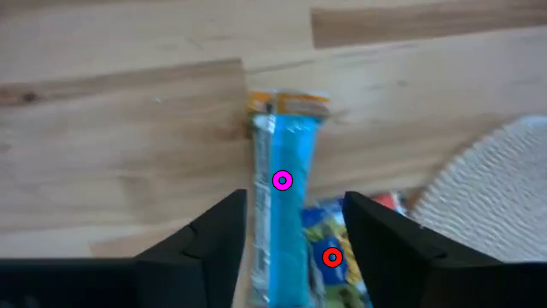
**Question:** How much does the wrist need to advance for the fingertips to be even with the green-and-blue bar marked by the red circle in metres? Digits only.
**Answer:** 0.029

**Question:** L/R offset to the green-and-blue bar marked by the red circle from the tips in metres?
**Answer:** 0.022 right

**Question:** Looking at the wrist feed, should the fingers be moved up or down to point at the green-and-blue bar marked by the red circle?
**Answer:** down

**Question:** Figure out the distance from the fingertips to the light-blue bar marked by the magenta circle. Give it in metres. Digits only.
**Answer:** 0.036

